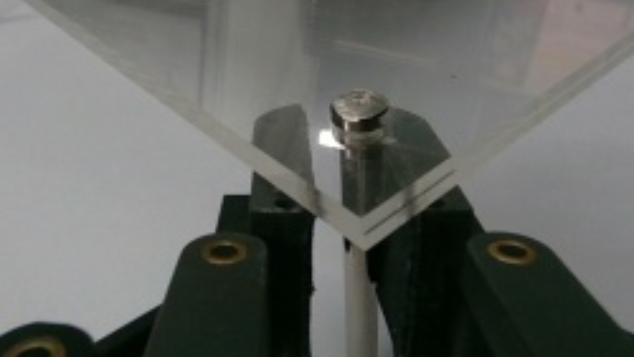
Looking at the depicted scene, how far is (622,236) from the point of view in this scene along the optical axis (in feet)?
0.418

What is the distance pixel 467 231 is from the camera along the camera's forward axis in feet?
0.244

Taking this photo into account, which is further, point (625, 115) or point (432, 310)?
point (625, 115)

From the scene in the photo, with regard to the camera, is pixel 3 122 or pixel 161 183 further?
pixel 3 122

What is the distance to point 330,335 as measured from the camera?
5.09 inches

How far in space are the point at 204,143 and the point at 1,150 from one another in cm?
9.0

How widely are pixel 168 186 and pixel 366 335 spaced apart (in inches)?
3.99

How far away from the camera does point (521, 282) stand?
63 mm

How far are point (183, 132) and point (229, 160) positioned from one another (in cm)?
2.5

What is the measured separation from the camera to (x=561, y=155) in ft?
0.476

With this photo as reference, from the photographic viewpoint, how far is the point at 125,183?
178 mm

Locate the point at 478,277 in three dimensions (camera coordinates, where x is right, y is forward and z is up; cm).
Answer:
(1.9, 6.6, -1.1)

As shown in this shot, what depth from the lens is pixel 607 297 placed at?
0.393 feet

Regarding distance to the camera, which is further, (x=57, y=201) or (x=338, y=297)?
(x=57, y=201)

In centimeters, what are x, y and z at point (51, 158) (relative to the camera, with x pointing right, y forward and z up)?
(-9.7, 19.7, 0.7)

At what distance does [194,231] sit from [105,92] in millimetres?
93

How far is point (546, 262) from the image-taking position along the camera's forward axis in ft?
0.220
